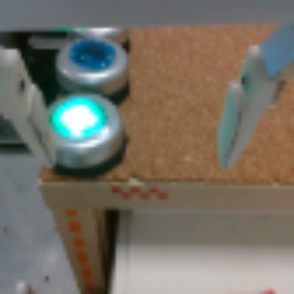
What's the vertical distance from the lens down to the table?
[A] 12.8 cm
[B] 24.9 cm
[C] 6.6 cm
B
